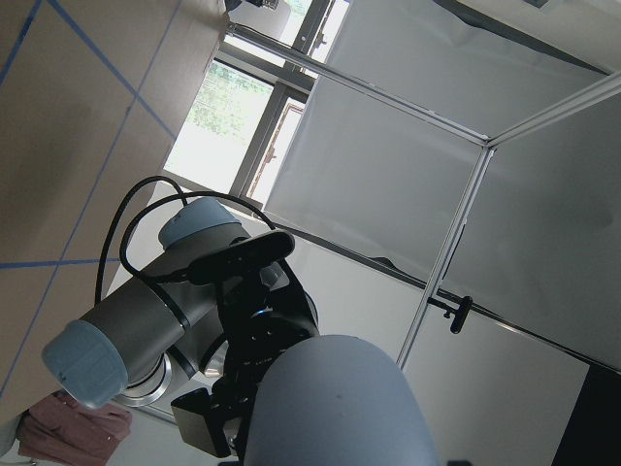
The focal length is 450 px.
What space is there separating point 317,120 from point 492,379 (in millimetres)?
1877

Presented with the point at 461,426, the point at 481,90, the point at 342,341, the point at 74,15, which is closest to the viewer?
the point at 342,341

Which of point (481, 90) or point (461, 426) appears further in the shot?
point (481, 90)

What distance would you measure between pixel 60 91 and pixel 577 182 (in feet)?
9.706

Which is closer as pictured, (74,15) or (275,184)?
(74,15)

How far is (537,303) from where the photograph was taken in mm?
2793

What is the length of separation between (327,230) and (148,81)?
5.956 ft

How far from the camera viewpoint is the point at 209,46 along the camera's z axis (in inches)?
51.16

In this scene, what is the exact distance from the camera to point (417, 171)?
2.778 metres

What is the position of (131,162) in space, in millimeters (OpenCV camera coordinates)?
(-441, -178, 1110)

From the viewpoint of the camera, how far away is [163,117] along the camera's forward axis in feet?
3.908

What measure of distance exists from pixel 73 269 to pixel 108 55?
1.660 feet

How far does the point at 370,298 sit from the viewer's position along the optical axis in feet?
8.762

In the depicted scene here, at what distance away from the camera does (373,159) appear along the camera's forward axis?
276.0 cm

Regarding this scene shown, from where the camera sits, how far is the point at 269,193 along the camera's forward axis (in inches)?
107.25

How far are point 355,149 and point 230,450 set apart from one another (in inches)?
100.43

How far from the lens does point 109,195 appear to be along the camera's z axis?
106.6 cm

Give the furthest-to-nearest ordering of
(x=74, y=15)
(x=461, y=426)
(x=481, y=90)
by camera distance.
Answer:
(x=481, y=90), (x=461, y=426), (x=74, y=15)

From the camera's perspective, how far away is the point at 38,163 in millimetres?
741

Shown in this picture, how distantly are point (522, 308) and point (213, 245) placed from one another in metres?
2.746

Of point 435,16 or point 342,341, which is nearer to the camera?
point 342,341

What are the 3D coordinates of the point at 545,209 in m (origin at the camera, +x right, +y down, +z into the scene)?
(1.467, -0.160, 2.808)

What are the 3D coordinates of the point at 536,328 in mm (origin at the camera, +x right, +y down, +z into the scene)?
(1398, 581, 2790)
